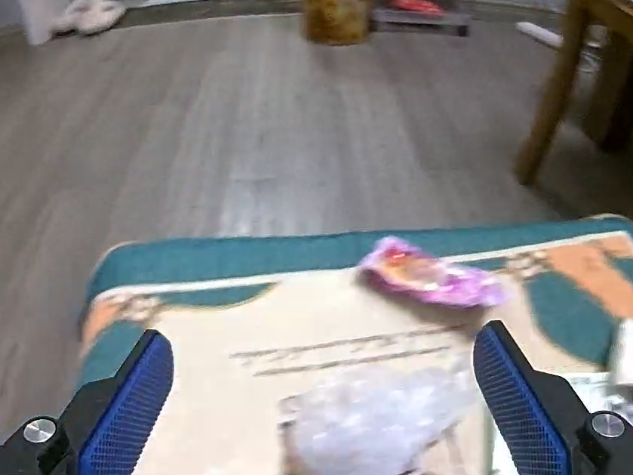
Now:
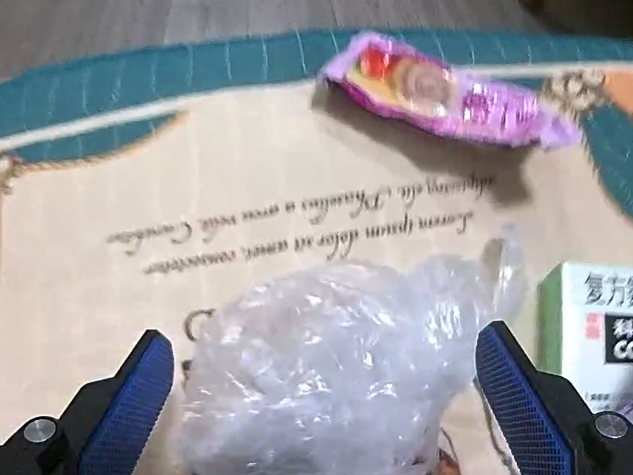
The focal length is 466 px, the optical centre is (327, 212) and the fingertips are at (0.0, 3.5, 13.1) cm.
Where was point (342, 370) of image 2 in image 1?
[375, 417]
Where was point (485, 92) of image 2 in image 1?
[459, 274]
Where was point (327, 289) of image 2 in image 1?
[364, 380]
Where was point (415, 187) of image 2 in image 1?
[415, 332]
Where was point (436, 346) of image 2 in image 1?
[422, 413]
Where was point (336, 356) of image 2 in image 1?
[371, 410]
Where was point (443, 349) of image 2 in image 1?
[425, 414]
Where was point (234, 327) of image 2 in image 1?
[312, 402]
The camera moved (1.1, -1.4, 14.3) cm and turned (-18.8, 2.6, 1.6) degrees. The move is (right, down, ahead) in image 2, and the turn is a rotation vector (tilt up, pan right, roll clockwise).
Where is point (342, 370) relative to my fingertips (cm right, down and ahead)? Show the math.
Match in image 1: (375, 417)
Lens distortion: too large to triangulate
Depth ≈ 13.9 cm
Right of the camera ≈ 0.5 cm
Down from the camera ≈ 4.9 cm
Offset = (right, down, depth) − fingertips = (0.5, 4.9, 13.9) − (0.0, 3.5, 13.1) = (0.5, 1.4, 0.8) cm
Between the fingers? maybe
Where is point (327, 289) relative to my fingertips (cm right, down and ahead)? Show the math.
Match in image 1: (364, 380)
Lens distortion: too large to triangulate
Depth ≈ 15.4 cm
Right of the camera = (x − centre x) × depth ÷ focal length = (327 − 327) × 15.4 ÷ 466 = 0.0 cm
Down from the camera = (y − centre y) × depth ÷ focal length = (289 − 212) × 15.4 ÷ 466 = 2.5 cm
Offset = (right, down, depth) − fingertips = (0.0, 2.5, 15.4) − (0.0, 3.5, 13.1) = (0.0, -1.0, 2.3) cm
Between the fingers? no
